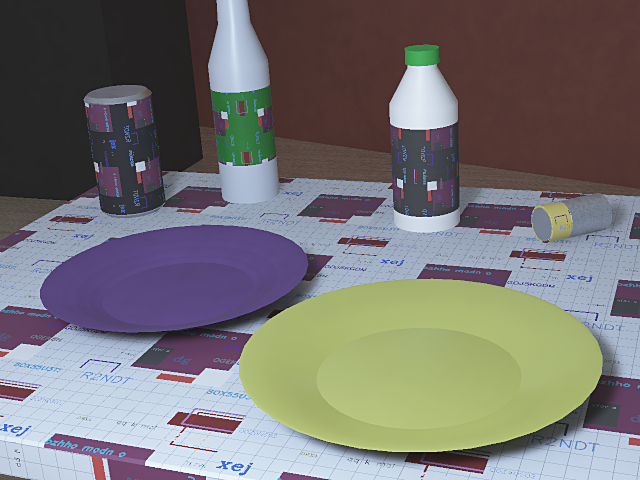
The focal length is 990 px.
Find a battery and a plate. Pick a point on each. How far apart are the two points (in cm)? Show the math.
Battery: at (571, 217), depth ≈ 84.3 cm
Plate: at (174, 278), depth ≈ 82.7 cm
Difference across the image ≈ 34.0 cm
Depth difference = 84.3 − 82.7 = 1.6 cm
Total distance = √(difference across the image² + depth difference²) = √(34.0² + 1.6²) = 34.0 cm
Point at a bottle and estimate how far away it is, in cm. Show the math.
Location: (424, 146)
Opposite edges: (421, 45), (427, 232)
Span in pixels = √((427 − 421)² + (232 − 45)²) = 187 px
Real span ≈ 16.6 cm
Distance = focal length × real span / span in pixels = 990 × 16.6 / 187 = 87.9 cm
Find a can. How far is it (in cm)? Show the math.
Location: (125, 150)
Opposite edges: (116, 86), (134, 216)
Span in pixels = √((134 − 116)² + (216 − 86)²) = 131 px
Real span ≈ 12.9 cm
Distance = focal length × real span / span in pixels = 990 × 12.9 / 131 = 97.5 cm
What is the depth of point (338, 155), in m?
4.135
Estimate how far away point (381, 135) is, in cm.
411.0
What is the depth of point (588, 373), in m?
0.606
